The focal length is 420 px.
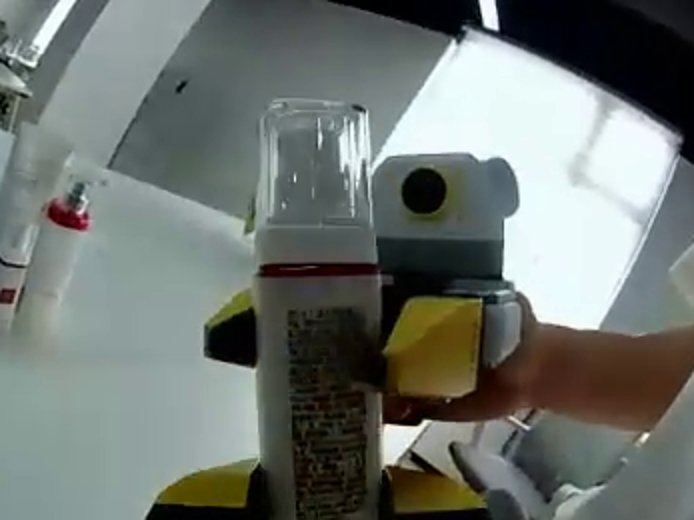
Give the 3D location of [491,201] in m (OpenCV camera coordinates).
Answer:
(0.073, -0.030, 0.204)

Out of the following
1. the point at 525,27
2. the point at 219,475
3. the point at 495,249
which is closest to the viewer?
the point at 219,475

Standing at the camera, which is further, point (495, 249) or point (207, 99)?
point (207, 99)

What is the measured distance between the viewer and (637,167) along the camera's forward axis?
2.198 metres

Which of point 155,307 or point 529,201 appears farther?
point 529,201

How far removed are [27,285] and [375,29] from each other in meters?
3.150

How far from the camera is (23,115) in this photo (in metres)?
2.149

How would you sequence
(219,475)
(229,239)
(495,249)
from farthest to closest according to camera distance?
(229,239) → (495,249) → (219,475)

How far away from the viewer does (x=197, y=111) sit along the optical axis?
10.430 ft

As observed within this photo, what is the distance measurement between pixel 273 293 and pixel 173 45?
3154mm

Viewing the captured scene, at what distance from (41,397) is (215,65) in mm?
3539

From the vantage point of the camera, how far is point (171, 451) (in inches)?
12.40

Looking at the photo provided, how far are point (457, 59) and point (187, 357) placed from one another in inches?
112.08

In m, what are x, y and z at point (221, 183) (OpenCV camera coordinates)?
(-0.937, -0.581, 3.031)

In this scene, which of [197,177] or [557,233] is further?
[197,177]

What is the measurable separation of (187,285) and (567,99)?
105.34 inches

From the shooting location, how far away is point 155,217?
3.163 ft

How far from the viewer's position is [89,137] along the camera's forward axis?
2437mm

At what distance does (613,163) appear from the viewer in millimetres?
2256

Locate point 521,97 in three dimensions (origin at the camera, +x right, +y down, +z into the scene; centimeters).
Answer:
(117.0, -107.9, 249.7)

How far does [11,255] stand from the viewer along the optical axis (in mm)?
265

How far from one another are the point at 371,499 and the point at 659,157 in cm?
299.1

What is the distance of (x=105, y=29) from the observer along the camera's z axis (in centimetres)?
208.2
